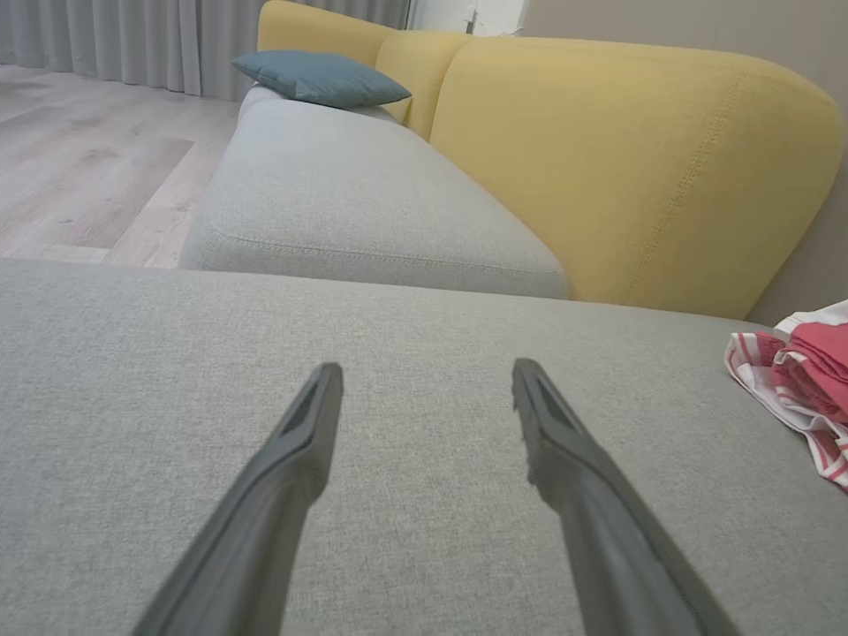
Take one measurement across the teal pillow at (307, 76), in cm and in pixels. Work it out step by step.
Actual size ≈ 64.1 cm
Endpoints: (235, 66), (408, 91)
Size in the image = sqrt((408 - 235)^2 + (91 - 66)^2) = 175 px
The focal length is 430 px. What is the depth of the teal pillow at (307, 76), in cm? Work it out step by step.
Depth = focal length * actual size / size in the image = 430 * 64.1 / 175 = 157.5 cm
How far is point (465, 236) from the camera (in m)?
0.646
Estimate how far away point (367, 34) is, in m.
2.381
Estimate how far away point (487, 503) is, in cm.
21.2
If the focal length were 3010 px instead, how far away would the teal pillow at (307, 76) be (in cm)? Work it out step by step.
Depth = focal length * actual size / size in the image = 3010 * 64.1 / 175 = 1102.5 cm
